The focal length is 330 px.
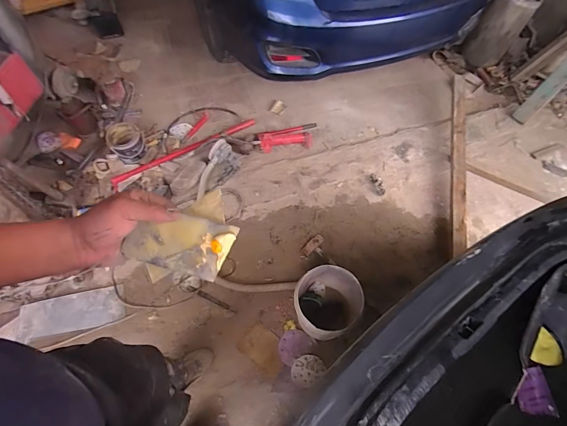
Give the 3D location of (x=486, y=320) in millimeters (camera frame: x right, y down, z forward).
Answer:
(496, 261, 770)

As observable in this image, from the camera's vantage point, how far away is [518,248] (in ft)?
2.92

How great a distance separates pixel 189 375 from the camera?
1.26 meters

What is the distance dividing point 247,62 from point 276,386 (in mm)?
1800

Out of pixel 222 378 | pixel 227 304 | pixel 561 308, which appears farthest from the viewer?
pixel 227 304

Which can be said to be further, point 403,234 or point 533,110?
point 533,110

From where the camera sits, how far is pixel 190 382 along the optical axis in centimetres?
126.0

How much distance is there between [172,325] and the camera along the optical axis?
4.670 ft

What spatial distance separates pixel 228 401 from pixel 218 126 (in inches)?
58.79

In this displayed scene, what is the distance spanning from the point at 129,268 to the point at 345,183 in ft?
3.82

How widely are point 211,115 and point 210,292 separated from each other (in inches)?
45.90

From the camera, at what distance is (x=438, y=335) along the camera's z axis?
30.01 inches

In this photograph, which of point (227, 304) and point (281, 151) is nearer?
point (227, 304)

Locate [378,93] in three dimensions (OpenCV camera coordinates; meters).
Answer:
(0.651, -0.811, 2.191)

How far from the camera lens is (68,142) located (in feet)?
6.26

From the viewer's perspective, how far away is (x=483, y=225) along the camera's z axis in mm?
1710

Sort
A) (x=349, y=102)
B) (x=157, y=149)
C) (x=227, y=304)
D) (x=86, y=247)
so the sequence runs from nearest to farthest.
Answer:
1. (x=86, y=247)
2. (x=227, y=304)
3. (x=157, y=149)
4. (x=349, y=102)

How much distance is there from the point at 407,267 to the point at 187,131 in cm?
145.7

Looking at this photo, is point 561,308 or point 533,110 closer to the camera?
point 561,308

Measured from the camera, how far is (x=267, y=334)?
140.7cm

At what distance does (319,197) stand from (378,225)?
346 mm

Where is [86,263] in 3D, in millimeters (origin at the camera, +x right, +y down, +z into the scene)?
(-242, 62, 416)

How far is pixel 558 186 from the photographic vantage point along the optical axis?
1.86 meters
